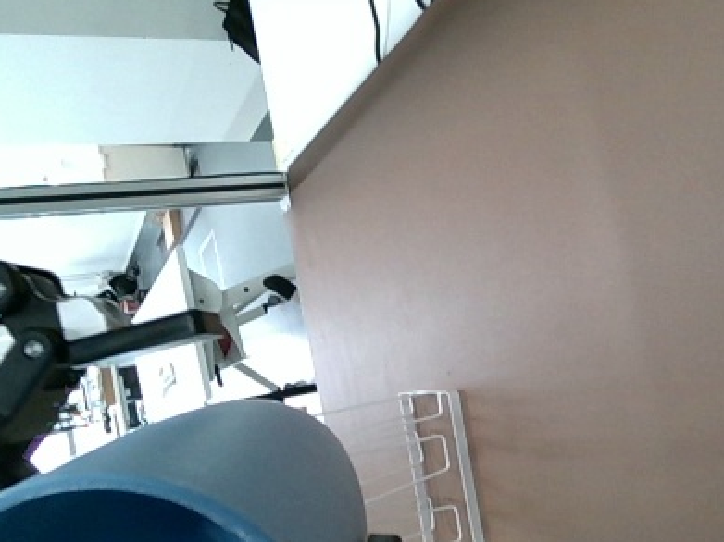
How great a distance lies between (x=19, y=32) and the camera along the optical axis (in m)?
2.452

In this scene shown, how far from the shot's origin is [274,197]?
1268 mm

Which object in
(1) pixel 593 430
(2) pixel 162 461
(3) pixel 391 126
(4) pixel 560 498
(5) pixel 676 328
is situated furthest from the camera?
(3) pixel 391 126

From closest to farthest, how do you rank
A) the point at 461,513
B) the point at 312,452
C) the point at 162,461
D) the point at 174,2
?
the point at 162,461 → the point at 312,452 → the point at 461,513 → the point at 174,2

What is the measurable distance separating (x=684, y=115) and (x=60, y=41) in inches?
96.52

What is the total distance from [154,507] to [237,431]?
0.192 feet

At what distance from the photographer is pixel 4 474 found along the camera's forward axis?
0.287 m

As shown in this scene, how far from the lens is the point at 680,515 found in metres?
0.538

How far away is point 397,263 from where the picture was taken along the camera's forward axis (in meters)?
0.931

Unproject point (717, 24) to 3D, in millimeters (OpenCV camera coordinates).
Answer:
(238, -165, 472)

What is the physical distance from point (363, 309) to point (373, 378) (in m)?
0.101

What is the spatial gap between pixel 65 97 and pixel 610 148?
267.6 centimetres

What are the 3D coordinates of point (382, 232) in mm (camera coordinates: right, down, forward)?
(28, -50, 960)

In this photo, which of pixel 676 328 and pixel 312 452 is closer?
pixel 312 452

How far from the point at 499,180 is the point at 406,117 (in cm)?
19.9

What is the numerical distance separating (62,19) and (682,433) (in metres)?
2.528

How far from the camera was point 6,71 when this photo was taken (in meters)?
2.616

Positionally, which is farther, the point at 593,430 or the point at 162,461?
the point at 593,430

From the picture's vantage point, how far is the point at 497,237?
0.727m

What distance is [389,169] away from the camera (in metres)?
0.924

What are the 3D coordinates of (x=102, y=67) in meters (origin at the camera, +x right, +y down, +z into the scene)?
(-0.934, -0.734, 2.716)

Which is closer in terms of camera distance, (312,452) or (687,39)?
(312,452)

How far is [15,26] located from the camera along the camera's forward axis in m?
2.454
